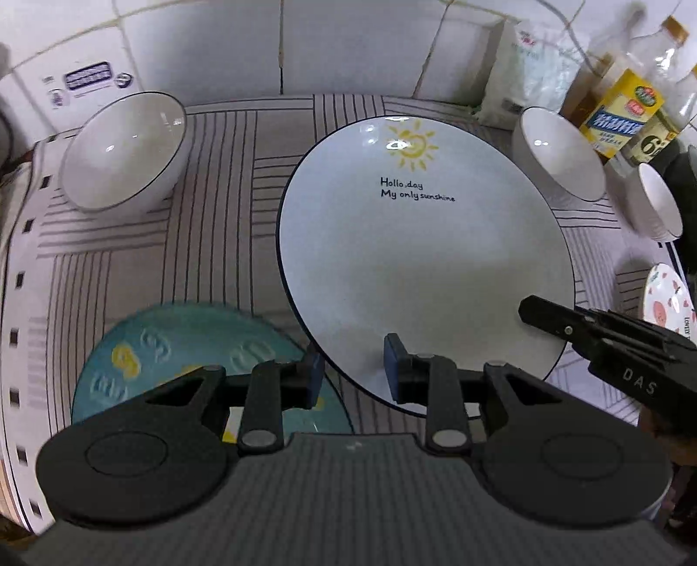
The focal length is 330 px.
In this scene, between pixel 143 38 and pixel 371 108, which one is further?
pixel 371 108

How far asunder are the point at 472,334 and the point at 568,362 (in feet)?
0.532

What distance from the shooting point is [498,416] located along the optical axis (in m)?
0.074

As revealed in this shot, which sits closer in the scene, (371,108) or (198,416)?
(198,416)

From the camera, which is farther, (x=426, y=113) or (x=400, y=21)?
(x=426, y=113)

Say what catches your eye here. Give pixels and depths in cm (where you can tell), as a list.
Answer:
- teal egg plate (184, 348): 20.7 cm
- white bowl (126, 153): 22.4 cm
- sun-print plate (417, 261)
- striped cloth (209, 236): 24.9 cm

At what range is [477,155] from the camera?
0.702ft

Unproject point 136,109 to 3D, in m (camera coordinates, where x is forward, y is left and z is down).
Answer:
(0.214, 0.196, -0.150)

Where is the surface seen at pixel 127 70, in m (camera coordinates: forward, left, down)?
(0.196, 0.207, -0.188)

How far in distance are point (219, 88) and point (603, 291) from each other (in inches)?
18.51

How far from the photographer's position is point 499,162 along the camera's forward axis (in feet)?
0.700

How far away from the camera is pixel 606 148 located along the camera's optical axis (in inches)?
12.60

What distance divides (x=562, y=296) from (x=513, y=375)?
5.64 inches

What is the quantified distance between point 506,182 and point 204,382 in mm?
221

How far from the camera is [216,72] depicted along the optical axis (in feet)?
0.790

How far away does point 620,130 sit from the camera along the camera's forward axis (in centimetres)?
28.5

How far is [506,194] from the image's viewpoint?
0.211 meters

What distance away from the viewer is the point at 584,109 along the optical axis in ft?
1.011
